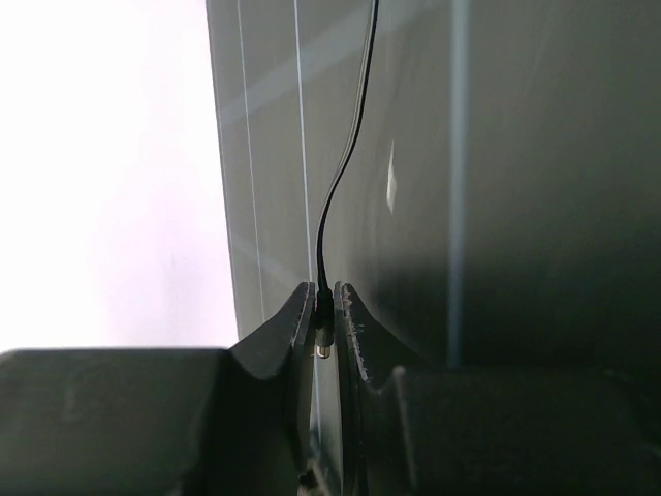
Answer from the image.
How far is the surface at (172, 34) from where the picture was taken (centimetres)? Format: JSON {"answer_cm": 39.2}
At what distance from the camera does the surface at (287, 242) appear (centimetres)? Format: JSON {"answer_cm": 23.1}
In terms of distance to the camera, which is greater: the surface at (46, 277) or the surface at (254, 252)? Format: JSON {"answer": "surface at (46, 277)"}
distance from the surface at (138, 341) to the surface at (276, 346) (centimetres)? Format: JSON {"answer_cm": 39.9}
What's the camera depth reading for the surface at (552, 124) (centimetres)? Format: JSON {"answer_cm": 7.5}
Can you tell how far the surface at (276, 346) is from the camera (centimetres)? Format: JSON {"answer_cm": 9.0}
